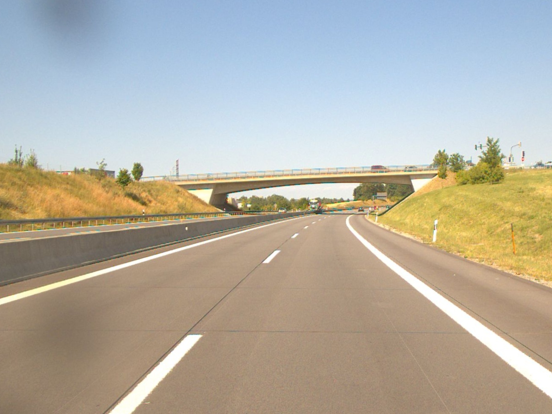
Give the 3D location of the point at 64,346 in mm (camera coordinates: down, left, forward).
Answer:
(1434, 2269, 8179)

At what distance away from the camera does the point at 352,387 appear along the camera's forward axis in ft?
20.7

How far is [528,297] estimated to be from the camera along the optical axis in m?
12.5

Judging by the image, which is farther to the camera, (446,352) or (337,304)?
(337,304)

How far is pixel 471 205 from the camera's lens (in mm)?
59685

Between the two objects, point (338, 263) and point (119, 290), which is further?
point (338, 263)

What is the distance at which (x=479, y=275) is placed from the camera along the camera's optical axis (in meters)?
16.7

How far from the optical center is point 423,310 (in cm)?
1094

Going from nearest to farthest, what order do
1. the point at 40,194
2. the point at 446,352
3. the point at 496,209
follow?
the point at 446,352, the point at 496,209, the point at 40,194

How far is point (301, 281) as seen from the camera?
15.4 metres

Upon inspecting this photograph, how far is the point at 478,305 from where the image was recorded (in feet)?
37.9

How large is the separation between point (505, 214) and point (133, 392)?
42.6 meters

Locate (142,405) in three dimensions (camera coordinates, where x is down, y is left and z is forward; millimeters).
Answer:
(1459, 1026, 5796)

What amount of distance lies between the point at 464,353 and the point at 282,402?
2809mm

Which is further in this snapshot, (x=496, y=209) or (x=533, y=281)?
(x=496, y=209)

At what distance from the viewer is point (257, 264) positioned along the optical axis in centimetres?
1984

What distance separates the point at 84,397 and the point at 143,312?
4.75m

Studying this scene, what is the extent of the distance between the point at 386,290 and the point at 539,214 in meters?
29.4

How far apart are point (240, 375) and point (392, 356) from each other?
67.9 inches

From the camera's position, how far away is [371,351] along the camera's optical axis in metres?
7.82

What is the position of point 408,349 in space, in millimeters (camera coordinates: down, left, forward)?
(1475, -1436, 7932)

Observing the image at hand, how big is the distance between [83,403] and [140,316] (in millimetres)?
4631

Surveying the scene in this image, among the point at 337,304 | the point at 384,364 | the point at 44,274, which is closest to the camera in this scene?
the point at 384,364
